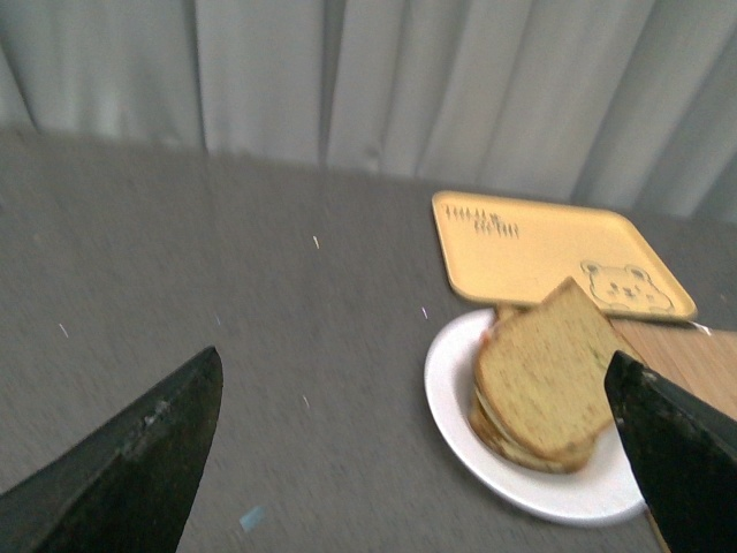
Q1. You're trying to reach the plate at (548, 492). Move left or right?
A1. right

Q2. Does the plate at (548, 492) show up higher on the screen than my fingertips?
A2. no

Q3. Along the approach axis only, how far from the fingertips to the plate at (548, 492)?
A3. roughly 13.5 centimetres

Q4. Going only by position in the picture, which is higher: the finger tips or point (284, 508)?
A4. the finger tips

